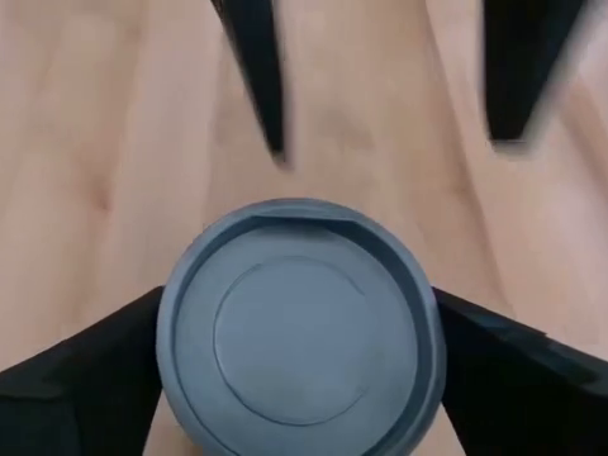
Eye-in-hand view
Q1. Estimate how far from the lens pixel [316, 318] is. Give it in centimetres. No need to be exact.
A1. 9 centimetres

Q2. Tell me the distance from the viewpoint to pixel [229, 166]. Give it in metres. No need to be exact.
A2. 0.20 metres

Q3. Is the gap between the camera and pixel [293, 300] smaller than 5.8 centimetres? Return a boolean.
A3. False

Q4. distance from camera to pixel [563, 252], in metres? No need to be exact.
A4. 0.21 metres

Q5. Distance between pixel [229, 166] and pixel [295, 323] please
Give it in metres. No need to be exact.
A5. 0.13 metres

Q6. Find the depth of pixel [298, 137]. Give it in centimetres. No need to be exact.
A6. 22 centimetres

